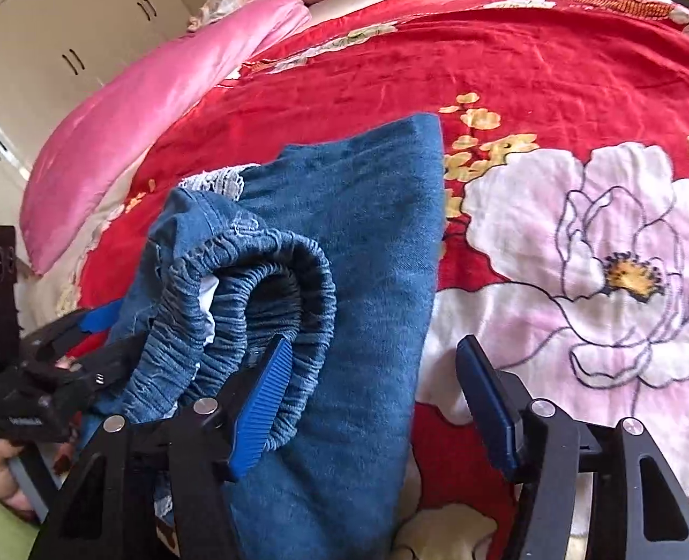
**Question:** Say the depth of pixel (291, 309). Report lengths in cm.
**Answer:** 12.2

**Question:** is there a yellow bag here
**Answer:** No.

